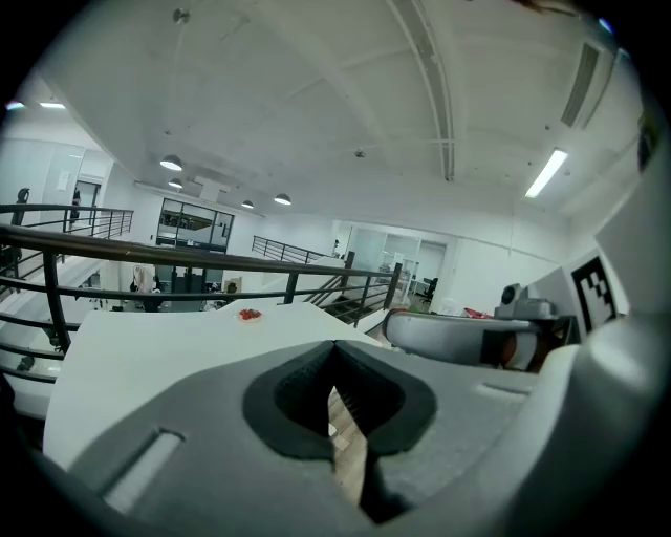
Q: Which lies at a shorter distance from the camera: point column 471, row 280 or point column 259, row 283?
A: point column 471, row 280
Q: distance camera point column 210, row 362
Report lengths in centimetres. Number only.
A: 38
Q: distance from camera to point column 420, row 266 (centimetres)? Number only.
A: 725
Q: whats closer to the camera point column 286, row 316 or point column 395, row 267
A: point column 286, row 316
